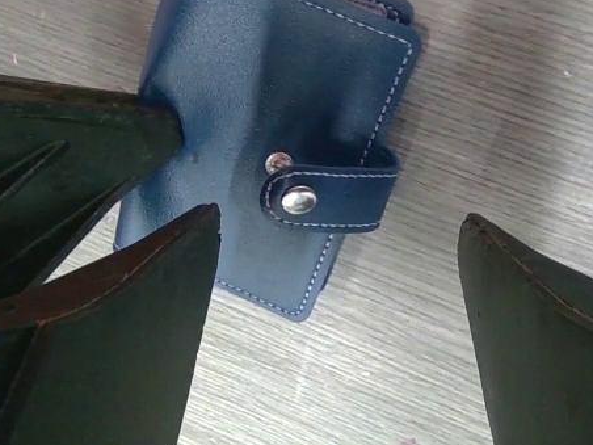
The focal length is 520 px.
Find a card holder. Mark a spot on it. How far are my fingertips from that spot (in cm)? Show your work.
Where the fingertips would meet: at (336, 221), depth ≈ 14.9 cm
Card holder: at (281, 62), depth ≈ 14.3 cm
Forward = object depth − fingertip depth = 14.3 − 14.9 = -0.6 cm
Right of the fingertips ≈ -1.5 cm
Down from the fingertips ≈ -4.5 cm
Total distance = √(forward² + right² + down²) = √((-0.6)² + (-1.5)² + (-4.5)²) = 4.8 cm
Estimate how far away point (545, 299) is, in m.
0.09
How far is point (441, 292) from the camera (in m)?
0.17
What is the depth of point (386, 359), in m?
0.19
